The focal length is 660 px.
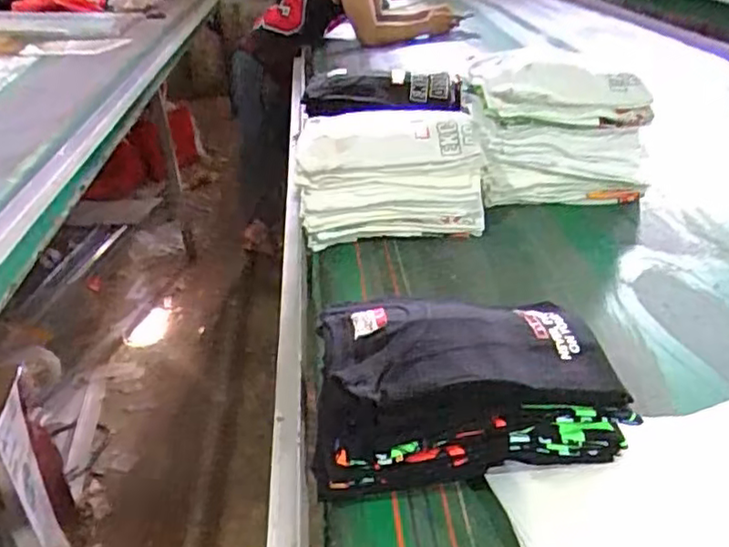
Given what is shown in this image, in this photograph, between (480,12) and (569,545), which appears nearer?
(569,545)

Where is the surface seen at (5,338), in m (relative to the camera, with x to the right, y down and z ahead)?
(-1.168, 0.212, 2.148)

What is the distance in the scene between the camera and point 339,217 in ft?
3.48

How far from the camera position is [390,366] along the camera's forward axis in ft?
2.03

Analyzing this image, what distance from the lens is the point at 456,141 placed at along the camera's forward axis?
1066 millimetres

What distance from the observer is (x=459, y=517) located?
0.60 metres

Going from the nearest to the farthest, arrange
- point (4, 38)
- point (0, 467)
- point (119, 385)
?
1. point (0, 467)
2. point (119, 385)
3. point (4, 38)

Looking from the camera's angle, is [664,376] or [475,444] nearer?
[475,444]

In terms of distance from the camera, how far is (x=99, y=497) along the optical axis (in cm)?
173.3

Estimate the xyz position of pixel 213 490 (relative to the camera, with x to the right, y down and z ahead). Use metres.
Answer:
(-0.417, 0.598, 1.827)

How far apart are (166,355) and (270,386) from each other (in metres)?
0.42

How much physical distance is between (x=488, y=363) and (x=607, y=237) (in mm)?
509

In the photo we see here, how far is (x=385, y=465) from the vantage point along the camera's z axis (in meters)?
0.61

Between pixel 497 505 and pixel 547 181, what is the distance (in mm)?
661

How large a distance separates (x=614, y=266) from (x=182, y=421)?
1443 millimetres

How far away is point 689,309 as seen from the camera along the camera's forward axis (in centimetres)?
85.7

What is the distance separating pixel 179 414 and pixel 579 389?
1.62 m

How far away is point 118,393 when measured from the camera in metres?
2.15

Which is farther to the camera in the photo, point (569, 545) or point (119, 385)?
point (119, 385)

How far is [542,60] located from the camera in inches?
43.95

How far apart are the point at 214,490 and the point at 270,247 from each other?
114.7 centimetres

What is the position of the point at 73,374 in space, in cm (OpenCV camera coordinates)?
(-99.0, 34.2, 224.6)

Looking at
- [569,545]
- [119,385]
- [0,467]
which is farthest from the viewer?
[119,385]
